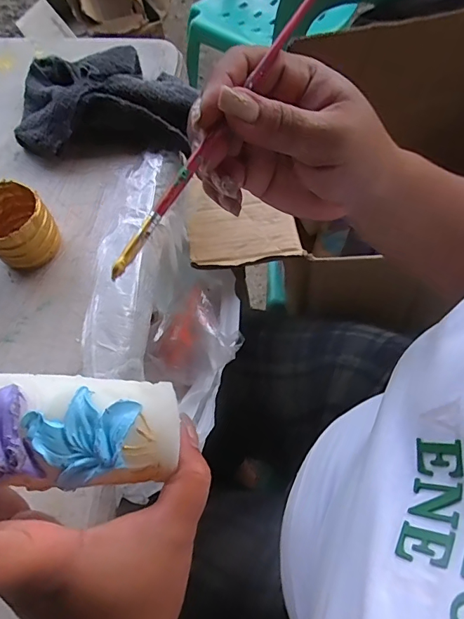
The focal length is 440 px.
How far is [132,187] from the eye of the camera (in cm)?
41.6

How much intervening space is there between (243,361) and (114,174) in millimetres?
243

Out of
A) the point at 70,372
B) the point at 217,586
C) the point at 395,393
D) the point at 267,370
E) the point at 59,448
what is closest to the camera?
the point at 59,448

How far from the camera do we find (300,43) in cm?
51.3

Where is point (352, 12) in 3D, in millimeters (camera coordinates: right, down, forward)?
(181, -444, 654)

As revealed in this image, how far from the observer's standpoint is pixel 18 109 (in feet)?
1.565

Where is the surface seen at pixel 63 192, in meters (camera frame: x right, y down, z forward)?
(-0.162, -0.113, 0.419)

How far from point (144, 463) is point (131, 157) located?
1.086 feet

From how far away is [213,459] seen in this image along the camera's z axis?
46.8 centimetres

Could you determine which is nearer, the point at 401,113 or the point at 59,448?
the point at 59,448

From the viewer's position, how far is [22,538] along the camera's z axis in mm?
160

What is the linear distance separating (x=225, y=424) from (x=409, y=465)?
28.4 centimetres

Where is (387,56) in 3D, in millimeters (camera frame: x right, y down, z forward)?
(205, -333, 574)

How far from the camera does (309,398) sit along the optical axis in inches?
18.25

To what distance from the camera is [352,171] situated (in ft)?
0.709

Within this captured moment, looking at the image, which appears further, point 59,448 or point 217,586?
point 217,586

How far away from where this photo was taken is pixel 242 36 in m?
1.116

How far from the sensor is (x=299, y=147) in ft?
0.665

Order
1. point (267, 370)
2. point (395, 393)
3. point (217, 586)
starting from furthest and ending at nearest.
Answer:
1. point (267, 370)
2. point (217, 586)
3. point (395, 393)

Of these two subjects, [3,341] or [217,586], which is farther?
[217,586]

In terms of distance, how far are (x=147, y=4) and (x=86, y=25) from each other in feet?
0.886

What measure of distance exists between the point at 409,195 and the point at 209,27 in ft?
3.531

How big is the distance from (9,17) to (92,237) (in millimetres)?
2227
